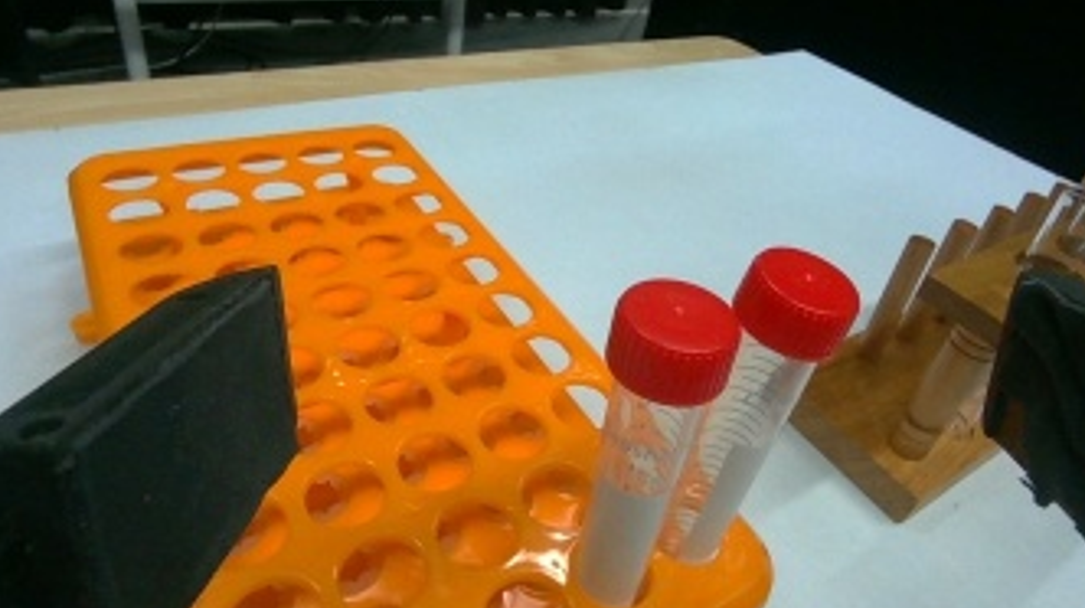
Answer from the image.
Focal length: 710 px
Sharing only one half of the picture, left or right, which half would mostly show the wooden tube rack at (949, 292)?
1: right 2: left
=> 1: right
Which edge of the photo, right or left, is the wooden tube rack at (949, 292) nearer to?
1: left 2: right
=> 2: right
